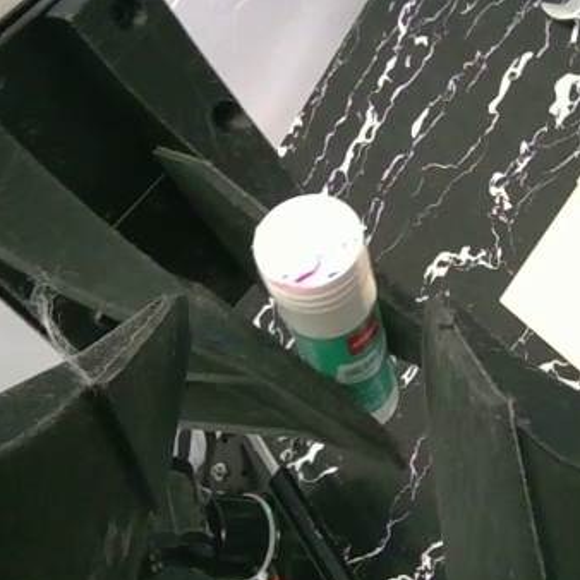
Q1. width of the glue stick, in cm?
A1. Approximately 1.8 cm

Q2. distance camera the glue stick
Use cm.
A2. Approximately 13.4 cm

